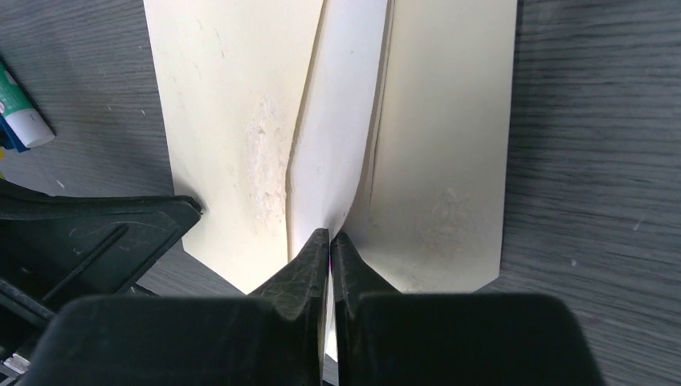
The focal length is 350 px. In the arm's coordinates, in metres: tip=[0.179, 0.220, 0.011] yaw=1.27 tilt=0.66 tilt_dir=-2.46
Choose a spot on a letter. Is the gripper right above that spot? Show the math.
Letter: pixel (337, 121)
Where the gripper would land: (332, 236)
Offset right in the image ≈ 0.005 m
Offset up in the image ≈ 0.053 m
Image right, in the arm's axes = (cos(yaw), sin(yaw)) = (cos(1.27), sin(1.27)) = (0.296, 0.955)
Image up, in the arm's axes = (-sin(yaw), cos(yaw)) = (-0.955, 0.296)
Move = offset right · image right + offset up · image up = 0.005 · (0.296, 0.955) + 0.053 · (-0.955, 0.296) = (-0.049, 0.020) m
Target = tip + move = (0.179, 0.220) + (-0.049, 0.020) = (0.130, 0.240) m
Distance to move = √((-0.049)² + 0.020²) = 0.053 m
Lined up (within 0.02 m)? 0.053 ≥ 0.02, so no
